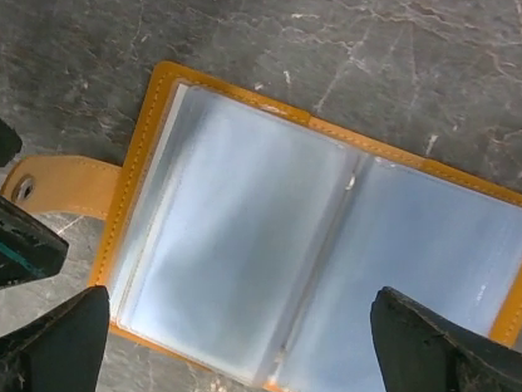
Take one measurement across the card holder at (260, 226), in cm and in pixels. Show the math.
Physical span ≈ 17.5 cm
Edges: (66, 167), (513, 339)
Span in pixels = √((513 - 66)² + (339 - 167)²) = 479 px
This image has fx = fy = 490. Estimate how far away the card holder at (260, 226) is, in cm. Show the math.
Distance from the camera = focal length · physical span / span in pixels = 490 · 17.5 / 479 = 17.9 cm
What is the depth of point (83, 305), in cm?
12.9
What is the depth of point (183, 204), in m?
0.179
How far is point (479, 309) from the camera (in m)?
0.177
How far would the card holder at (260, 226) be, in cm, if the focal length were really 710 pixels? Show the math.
Distance from the camera = focal length · physical span / span in pixels = 710 · 17.5 / 479 = 25.9 cm
